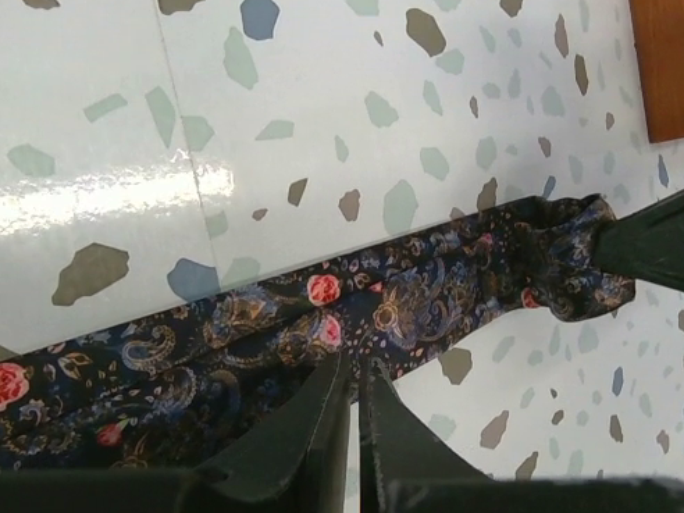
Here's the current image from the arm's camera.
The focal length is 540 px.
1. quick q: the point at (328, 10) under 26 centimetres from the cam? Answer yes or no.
yes
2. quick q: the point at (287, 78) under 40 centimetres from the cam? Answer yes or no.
yes
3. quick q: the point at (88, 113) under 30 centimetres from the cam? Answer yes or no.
yes
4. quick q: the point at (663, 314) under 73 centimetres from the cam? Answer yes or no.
yes
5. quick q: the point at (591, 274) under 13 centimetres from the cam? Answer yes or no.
no
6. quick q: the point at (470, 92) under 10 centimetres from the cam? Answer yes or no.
no
